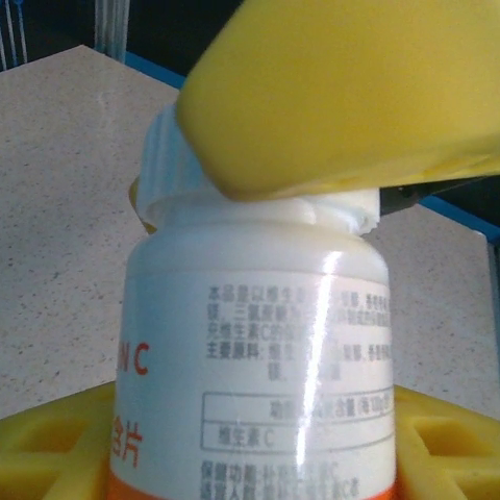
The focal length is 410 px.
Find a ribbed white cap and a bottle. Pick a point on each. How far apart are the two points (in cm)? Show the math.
Ribbed white cap: pixel (171, 174), depth ≈ 5.9 cm
Bottle: pixel (256, 391), depth ≈ 4.9 cm
Gap across the image ≈ 3.1 cm
Depth gap = 5.9 - 4.9 = 1.0 cm
Straight-line distance = √(gap across the image² + depth gap²) = √(3.1² + 1.0²) = 3.3 cm
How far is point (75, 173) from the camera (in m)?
0.446
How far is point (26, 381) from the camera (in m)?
0.284
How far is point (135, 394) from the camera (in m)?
0.054
